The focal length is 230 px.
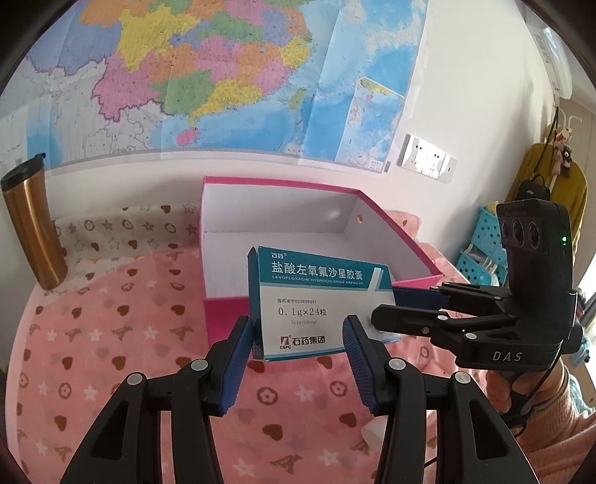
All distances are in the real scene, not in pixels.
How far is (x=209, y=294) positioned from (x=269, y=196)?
0.19 meters

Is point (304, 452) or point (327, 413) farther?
point (327, 413)

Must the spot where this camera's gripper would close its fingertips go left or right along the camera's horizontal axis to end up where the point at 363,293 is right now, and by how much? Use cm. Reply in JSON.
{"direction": "right", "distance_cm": 4.4}

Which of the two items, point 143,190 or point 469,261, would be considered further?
point 469,261

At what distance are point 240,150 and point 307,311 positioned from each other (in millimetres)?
313

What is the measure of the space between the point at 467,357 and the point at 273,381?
0.613 ft

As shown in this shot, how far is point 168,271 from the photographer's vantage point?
29.8 cm

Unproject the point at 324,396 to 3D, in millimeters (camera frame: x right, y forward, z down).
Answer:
(27, 211, 143)

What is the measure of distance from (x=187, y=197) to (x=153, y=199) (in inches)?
2.42

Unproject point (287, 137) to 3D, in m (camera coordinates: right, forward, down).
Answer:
(-0.019, 0.350, -0.210)

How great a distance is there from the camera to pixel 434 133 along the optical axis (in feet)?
1.44

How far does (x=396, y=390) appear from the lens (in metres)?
0.07

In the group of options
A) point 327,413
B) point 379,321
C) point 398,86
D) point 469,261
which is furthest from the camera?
point 469,261

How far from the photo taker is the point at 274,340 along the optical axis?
11.3cm

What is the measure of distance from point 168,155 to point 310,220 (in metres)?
0.28

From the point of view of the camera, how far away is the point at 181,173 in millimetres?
320

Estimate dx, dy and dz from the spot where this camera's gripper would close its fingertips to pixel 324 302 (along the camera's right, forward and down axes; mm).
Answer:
(16, 3, -10)

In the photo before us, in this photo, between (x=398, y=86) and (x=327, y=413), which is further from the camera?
(x=398, y=86)

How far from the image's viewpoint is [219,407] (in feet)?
0.20

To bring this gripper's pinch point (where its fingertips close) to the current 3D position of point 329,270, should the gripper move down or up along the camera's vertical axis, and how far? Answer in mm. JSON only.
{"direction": "up", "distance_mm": 29}

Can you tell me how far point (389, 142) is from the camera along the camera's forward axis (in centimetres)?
42.1

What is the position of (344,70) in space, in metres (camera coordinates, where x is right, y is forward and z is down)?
(0.079, 0.291, -0.332)

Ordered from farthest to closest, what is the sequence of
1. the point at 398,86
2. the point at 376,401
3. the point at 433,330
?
the point at 398,86 > the point at 433,330 > the point at 376,401

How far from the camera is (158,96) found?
226 mm

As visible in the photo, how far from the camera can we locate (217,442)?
148 millimetres

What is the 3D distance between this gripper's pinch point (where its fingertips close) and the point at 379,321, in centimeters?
5.3

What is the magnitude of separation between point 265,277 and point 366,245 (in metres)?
0.33
